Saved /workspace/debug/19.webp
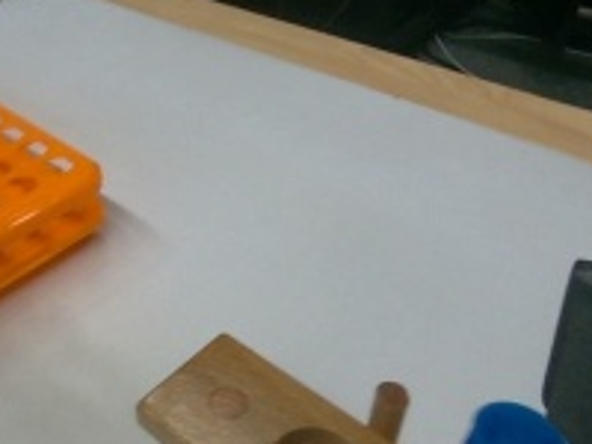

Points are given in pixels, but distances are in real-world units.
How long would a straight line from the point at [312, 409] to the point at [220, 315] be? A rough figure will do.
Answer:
143mm
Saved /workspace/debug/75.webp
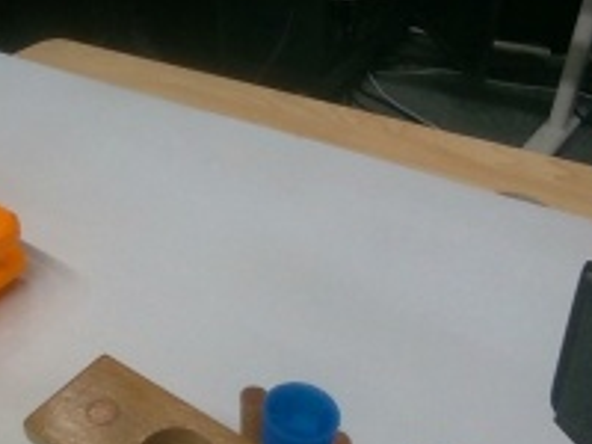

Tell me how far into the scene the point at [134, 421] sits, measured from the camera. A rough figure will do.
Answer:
178mm
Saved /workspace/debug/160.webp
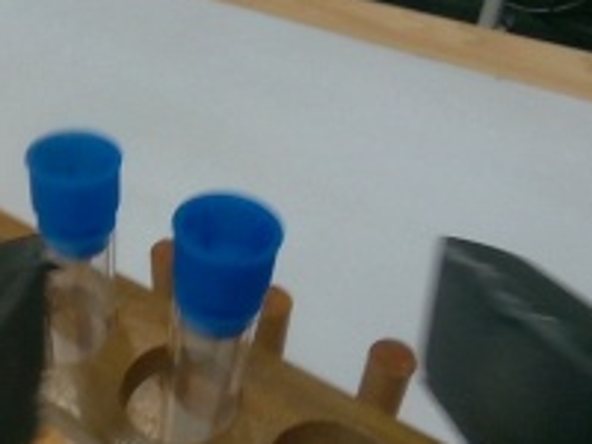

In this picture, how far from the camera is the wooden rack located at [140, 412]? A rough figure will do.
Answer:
116mm
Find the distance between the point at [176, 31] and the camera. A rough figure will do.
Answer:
406mm
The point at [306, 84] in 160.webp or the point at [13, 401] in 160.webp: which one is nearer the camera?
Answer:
the point at [13, 401] in 160.webp
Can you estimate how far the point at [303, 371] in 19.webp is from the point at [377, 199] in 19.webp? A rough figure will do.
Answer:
130mm
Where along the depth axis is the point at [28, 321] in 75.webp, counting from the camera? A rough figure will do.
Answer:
327mm
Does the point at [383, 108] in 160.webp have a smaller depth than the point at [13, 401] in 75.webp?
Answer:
no
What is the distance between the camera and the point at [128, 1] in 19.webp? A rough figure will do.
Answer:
650mm
